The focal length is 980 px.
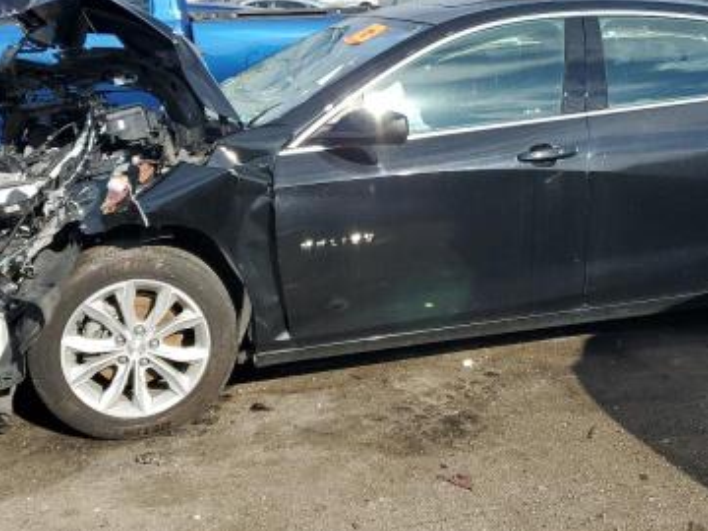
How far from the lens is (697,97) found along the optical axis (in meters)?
4.28

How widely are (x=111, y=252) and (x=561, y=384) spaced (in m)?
1.94

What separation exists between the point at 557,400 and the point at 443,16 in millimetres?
1710

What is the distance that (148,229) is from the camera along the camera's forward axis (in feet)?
12.4

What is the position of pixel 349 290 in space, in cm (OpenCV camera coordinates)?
(-2, 10, 390)

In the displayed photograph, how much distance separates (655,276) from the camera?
14.0 ft

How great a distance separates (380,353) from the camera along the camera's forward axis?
4574 mm

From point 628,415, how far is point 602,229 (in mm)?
789

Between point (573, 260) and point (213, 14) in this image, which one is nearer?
point (573, 260)

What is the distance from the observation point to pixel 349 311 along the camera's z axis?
3.93 meters

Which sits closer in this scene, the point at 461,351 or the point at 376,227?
the point at 376,227

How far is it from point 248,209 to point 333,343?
0.65 m

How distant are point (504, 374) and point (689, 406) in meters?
0.80

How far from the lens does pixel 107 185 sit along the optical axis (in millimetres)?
3758

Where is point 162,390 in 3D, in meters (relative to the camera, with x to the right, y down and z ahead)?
(-0.74, 0.48, 3.89)

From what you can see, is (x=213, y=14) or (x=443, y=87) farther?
(x=213, y=14)

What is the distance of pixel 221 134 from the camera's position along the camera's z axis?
401cm

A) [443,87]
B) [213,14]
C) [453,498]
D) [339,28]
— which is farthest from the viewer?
[213,14]

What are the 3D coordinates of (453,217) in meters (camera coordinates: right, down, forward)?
(0.40, -0.19, 3.93)

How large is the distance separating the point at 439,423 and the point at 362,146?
1.14 meters

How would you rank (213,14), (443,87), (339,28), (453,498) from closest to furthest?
(453,498) → (443,87) → (339,28) → (213,14)

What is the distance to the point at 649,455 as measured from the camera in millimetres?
3609

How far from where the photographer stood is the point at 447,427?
12.7ft
